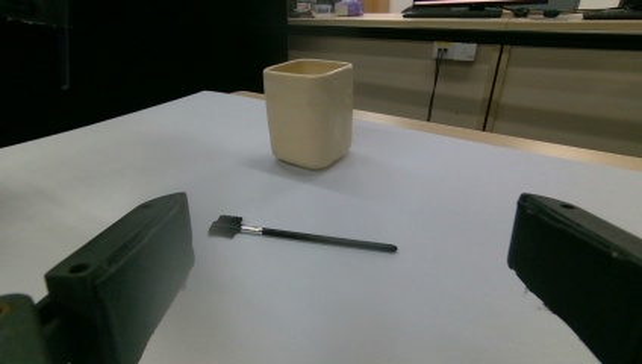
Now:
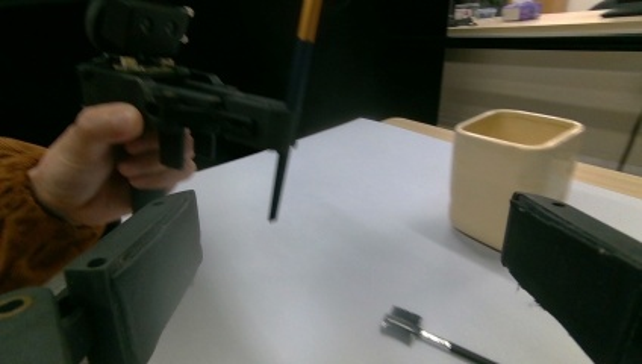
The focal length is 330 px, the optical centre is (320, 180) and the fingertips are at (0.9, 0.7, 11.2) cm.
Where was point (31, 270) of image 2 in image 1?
out of view
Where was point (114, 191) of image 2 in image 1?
out of view
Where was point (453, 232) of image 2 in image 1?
[277, 163]
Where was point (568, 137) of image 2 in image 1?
[341, 70]
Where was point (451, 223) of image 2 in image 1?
[275, 156]
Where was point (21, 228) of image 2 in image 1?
out of view
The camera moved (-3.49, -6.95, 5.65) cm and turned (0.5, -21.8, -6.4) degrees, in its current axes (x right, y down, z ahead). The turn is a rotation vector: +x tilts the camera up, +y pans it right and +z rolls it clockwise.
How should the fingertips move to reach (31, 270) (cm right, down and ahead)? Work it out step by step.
In image 1: out of view, so can't triangulate
Depth ≈ 22.1 cm
Right of the camera ≈ -19.6 cm
Down from the camera ≈ 6.1 cm
From the fingertips = (right, down, depth) - fingertips = (-19.6, 6.1, 22.1) - (0.9, 0.7, 11.2) = (-20.5, 5.4, 10.9) cm
Would closing now pinch that exact spot? no
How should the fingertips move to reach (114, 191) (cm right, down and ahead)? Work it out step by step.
In image 1: out of view, so can't triangulate
Depth ≈ 22.9 cm
Right of the camera = (x - centre x) · depth / focal length = (114 - 320) · 22.9 / 330 = -14.3 cm
Down from the camera = (y - centre y) · depth / focal length = (191 - 180) · 22.9 / 330 = 0.8 cm
From the fingertips = (right, down, depth) - fingertips = (-14.3, 0.8, 22.9) - (0.9, 0.7, 11.2) = (-15.2, 0.1, 11.7) cm
Would closing now pinch that exact spot? no
